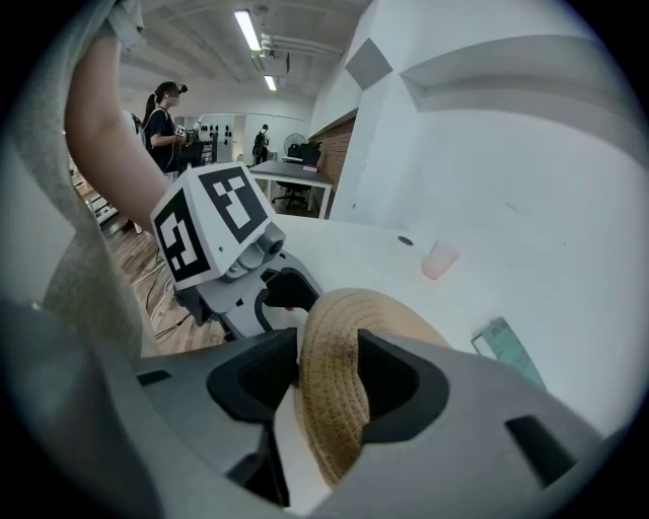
What is the depth value of the surface at (337, 166)? Round it.
=> 1.9m
is the surface at (456, 239) behind the surface at (235, 146) depth-wise
(yes/no)
=> no
Which is farther from the spot the photo was taken from, the surface at (340, 143) or the surface at (365, 274)?
=> the surface at (340, 143)
What is the distance between the camera and the surface at (335, 276)? Round it.
=> 0.3m
depth of the surface at (299, 120)
Round it.
=> 4.5m
how far away is the surface at (337, 166) from the surface at (335, 276)
Round it.
=> 2.0m
